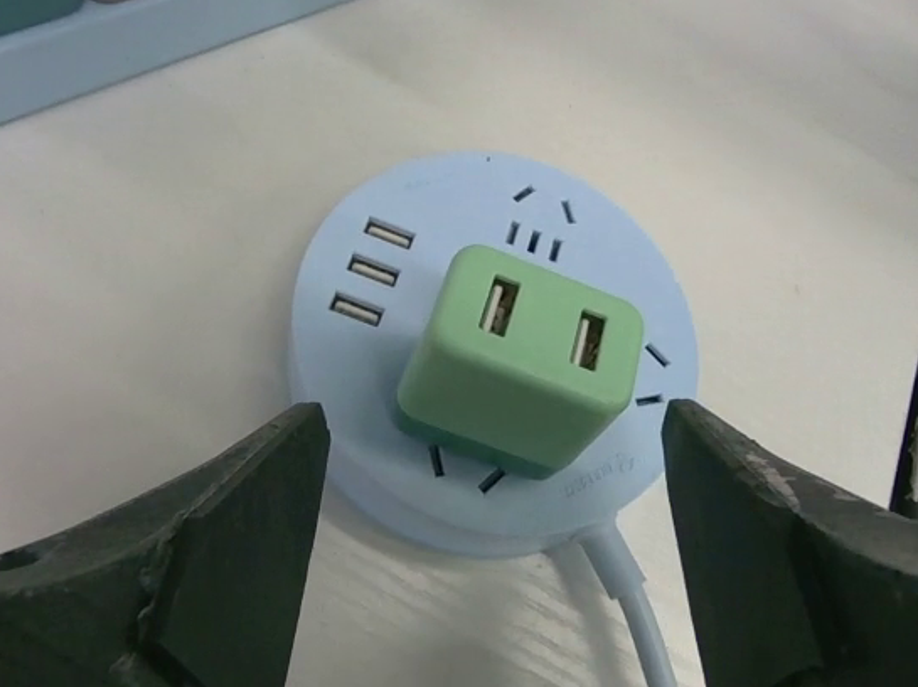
Query: What is the separation between the fingertips and the socket at (x=455, y=201)?
Result: Around 71 mm, I'd say.
Query: Q: how far are the fingertips from the green plug at (x=521, y=372)?
Result: approx 22 mm
